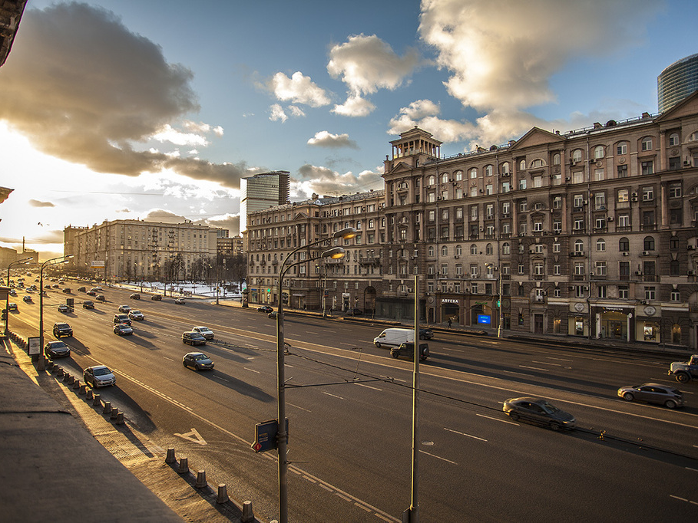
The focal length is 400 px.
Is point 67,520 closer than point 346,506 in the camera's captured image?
Yes

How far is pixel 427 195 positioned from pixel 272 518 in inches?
2178

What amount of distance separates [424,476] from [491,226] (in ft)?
150

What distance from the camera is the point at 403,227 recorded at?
64.4 m

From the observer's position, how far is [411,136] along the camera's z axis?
64.8 m

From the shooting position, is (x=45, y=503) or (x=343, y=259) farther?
(x=343, y=259)

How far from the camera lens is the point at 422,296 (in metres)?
60.1

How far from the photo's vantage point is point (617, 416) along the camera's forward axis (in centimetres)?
2045

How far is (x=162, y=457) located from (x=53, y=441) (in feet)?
48.7

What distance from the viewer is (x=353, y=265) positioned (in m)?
73.0

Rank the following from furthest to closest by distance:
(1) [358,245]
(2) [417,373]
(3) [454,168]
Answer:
1. (1) [358,245]
2. (3) [454,168]
3. (2) [417,373]

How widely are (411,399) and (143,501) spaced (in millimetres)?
21831

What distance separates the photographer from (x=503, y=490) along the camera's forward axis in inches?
529

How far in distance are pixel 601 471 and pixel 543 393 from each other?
32.2ft

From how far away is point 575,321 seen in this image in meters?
47.4

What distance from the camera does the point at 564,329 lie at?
157 ft

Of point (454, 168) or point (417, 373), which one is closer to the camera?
point (417, 373)

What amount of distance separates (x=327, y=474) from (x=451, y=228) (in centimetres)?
4898

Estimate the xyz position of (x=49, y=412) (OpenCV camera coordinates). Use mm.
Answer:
(-2977, 1509, 4091)

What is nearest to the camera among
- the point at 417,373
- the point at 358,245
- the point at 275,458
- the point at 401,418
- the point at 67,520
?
the point at 67,520

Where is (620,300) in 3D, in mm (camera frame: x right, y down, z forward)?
(30399, 4328, 44356)

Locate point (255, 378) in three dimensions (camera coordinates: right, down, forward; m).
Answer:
(-6.30, 7.91, 27.41)

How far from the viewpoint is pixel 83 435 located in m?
3.92
